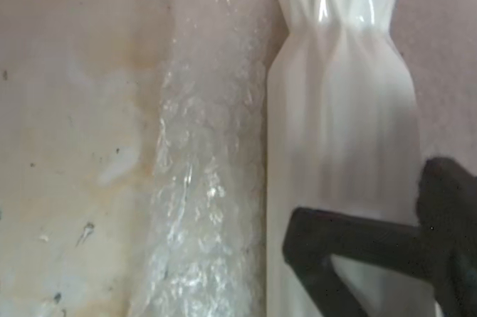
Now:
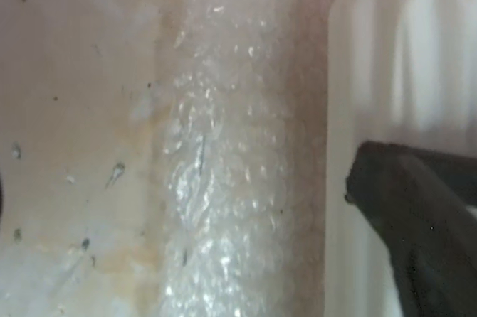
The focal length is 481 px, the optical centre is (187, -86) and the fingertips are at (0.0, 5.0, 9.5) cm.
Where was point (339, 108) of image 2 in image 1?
[277, 158]
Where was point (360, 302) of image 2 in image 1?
out of view
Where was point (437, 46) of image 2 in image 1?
[352, 103]
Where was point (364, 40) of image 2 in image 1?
[296, 98]
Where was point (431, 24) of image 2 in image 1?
[347, 85]
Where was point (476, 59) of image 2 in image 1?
[382, 114]
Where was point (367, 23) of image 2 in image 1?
[299, 83]
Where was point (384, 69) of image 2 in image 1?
[312, 122]
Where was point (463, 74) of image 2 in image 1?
[372, 127]
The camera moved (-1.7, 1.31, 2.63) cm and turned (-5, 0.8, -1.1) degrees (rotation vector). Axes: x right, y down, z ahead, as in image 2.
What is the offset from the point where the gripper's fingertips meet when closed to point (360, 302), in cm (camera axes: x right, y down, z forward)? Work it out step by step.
Match in image 1: out of view, so can't triangulate
Depth ≈ 13.1 cm
Right of the camera ≈ 4.7 cm
Down from the camera ≈ 10.0 cm
From the fingertips = (right, down, depth) - fingertips = (4.7, 10.0, 13.1) - (0.0, 5.0, 9.5) = (4.7, 5.0, 3.6) cm
Is that point where the fingertips would close? no
